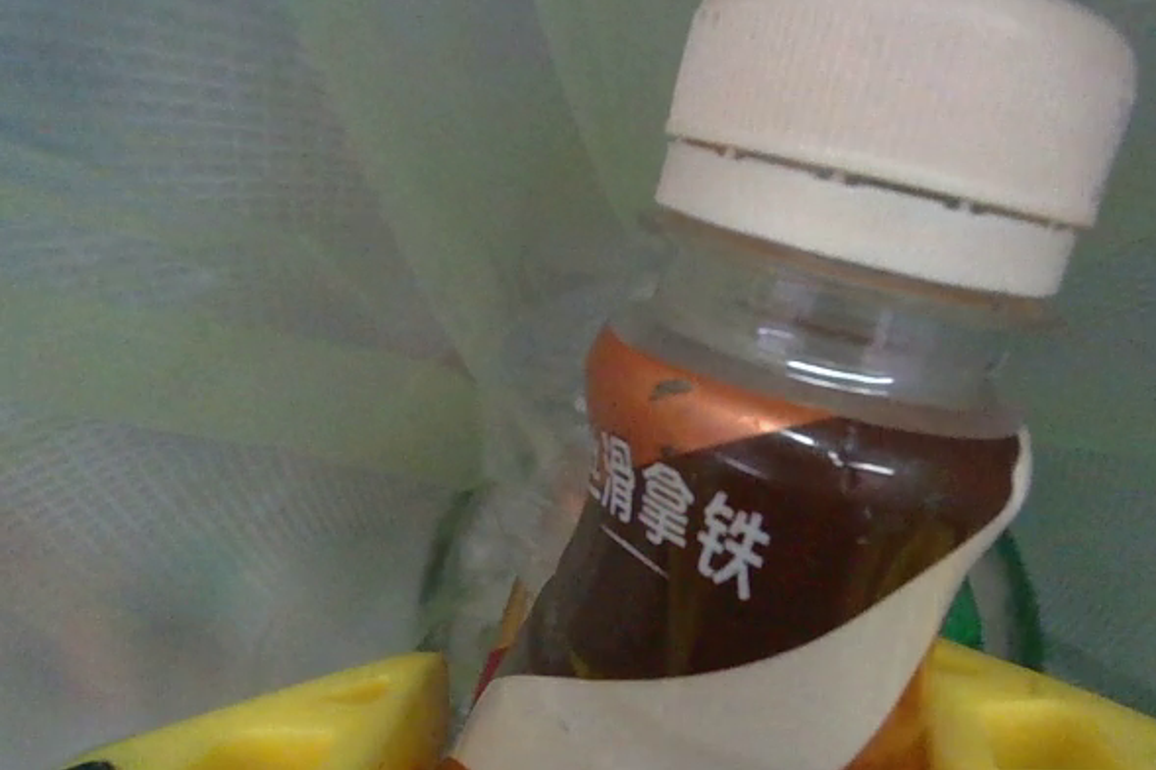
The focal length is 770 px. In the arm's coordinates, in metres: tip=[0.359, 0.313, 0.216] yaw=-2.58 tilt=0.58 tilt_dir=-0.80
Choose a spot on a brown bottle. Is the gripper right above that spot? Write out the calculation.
Brown bottle: at (813, 458)
Where the gripper would land: (639, 676)
Offset right in the image ≈ 0.019 m
Offset up in the image ≈ 0.025 m
Image right, in the arm's axes = (cos(yaw), sin(yaw)) = (cos(-2.58), sin(-2.58)) = (-0.846, -0.533)
Image up, in the arm's axes = (-sin(yaw), cos(yaw)) = (0.533, -0.846)
Move = offset right × image right + offset up × image up = 0.019 × (-0.846, -0.533) + 0.025 × (0.533, -0.846) = (-0.003, -0.031) m
New position = tip + move = (0.359, 0.313) + (-0.003, -0.031) = (0.356, 0.282) m
Length of the move = √((-0.003)² + (-0.031)²) = 0.031 m
Lined up (within 0.02 m)? 0.031 ≥ 0.02, so no
